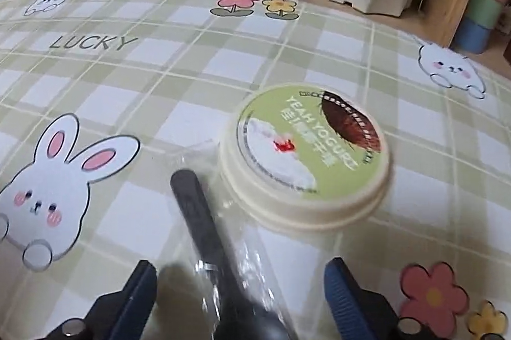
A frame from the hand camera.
> Let's figure out how wide the yogurt lid at (302, 158) is. I need it in inches.
3.3 in
> Depth to the yogurt lid at (302, 158), please. I need it in inches.
5.5 in
